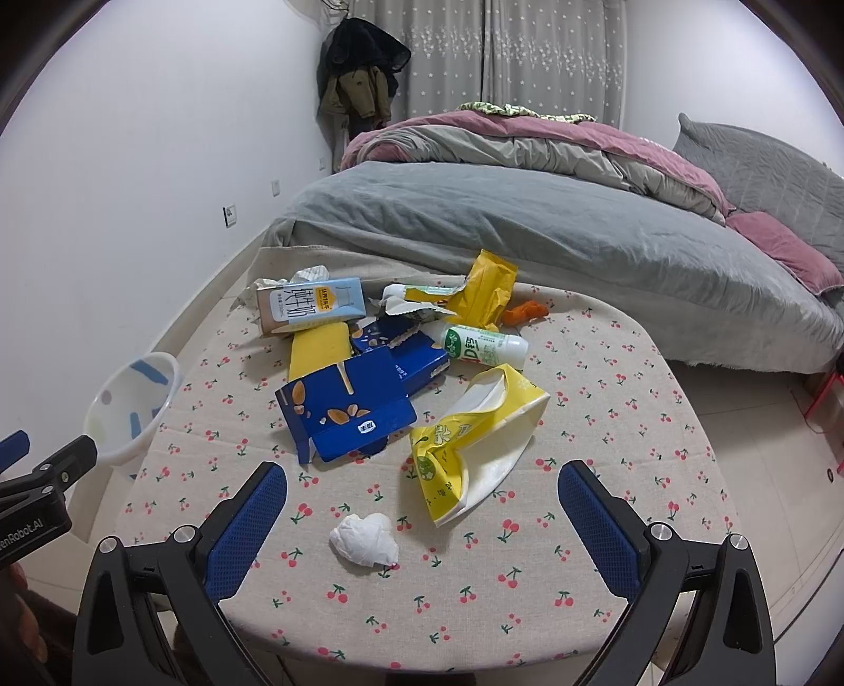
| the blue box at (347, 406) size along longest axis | 10.1 cm |
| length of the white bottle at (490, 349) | 9.6 cm |
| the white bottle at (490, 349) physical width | 3.1 cm |
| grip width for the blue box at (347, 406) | 7.1 cm |
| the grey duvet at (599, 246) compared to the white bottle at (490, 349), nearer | The white bottle |
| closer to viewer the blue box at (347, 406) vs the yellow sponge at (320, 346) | The blue box |
